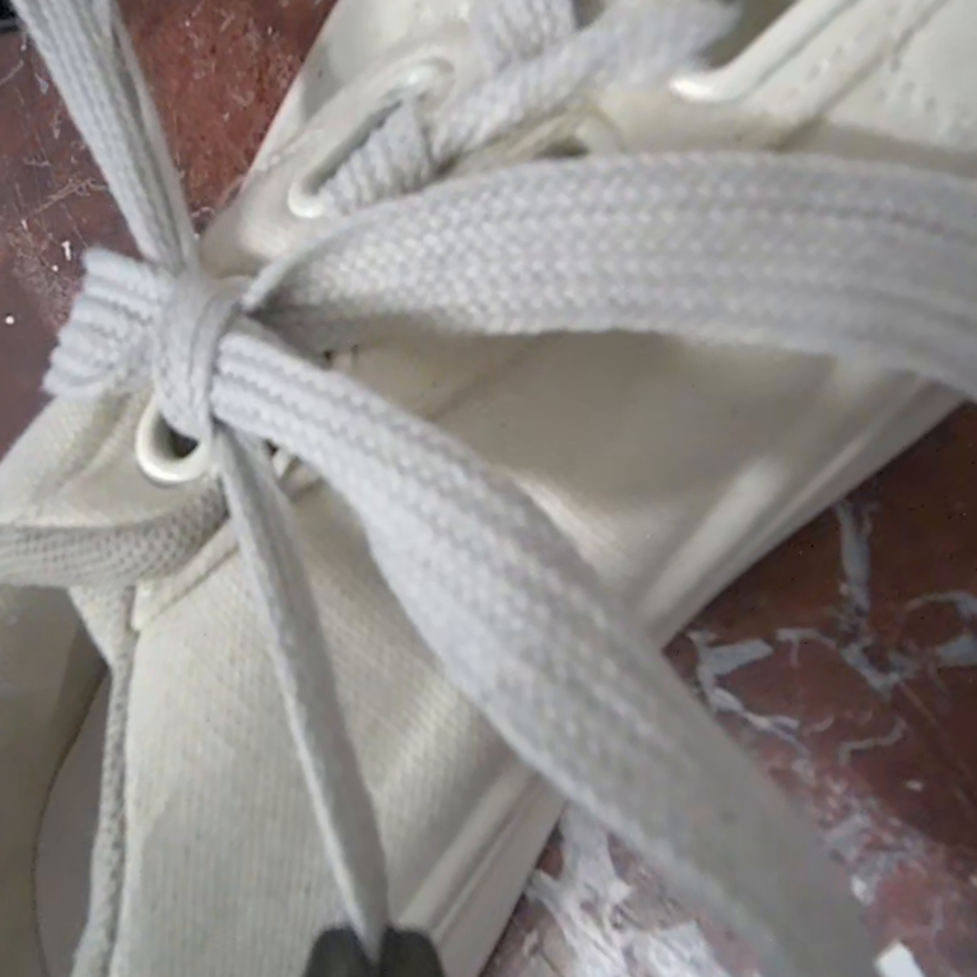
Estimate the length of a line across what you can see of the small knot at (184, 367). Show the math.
Physical span: about 1.5 cm
Endpoints: (170, 425), (207, 275)
Apparent span = sqrt((207 - 170)^2 + (425 - 275)^2) = 154 px
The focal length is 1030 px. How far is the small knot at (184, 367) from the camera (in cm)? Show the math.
Depth = focal length * physical span / apparent span = 1030 * 1.5 / 154 = 10.0 cm
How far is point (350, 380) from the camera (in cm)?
9.6
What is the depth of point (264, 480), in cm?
10.2
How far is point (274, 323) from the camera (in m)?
0.107
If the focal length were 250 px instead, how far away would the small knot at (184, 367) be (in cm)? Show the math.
Depth = focal length * physical span / apparent span = 250 * 1.5 / 154 = 2.4 cm
